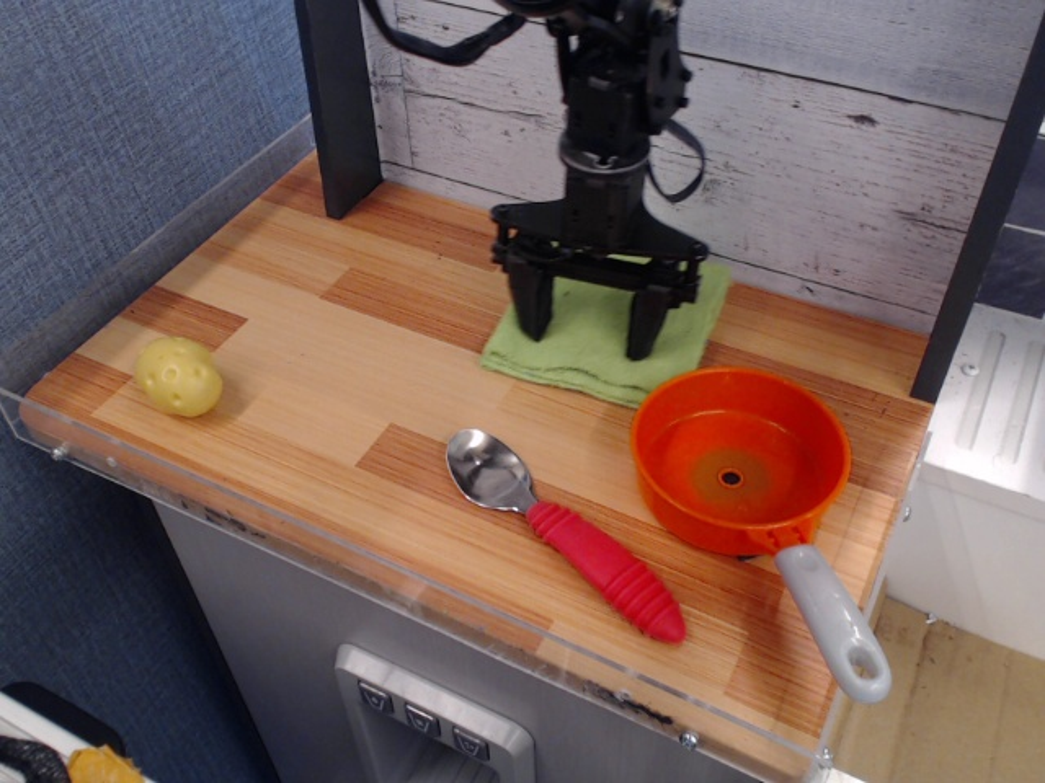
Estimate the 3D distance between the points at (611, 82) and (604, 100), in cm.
0.8
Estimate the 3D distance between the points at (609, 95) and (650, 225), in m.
0.080
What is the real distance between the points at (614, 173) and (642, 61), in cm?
4.7
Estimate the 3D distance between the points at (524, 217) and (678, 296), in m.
0.081
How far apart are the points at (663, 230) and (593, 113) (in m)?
0.075
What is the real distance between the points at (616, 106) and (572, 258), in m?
0.091
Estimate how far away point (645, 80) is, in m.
0.388
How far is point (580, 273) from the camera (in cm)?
47.3
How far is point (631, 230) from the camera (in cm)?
45.9
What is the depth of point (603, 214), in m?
0.439
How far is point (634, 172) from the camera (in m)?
0.418
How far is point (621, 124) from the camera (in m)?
0.404
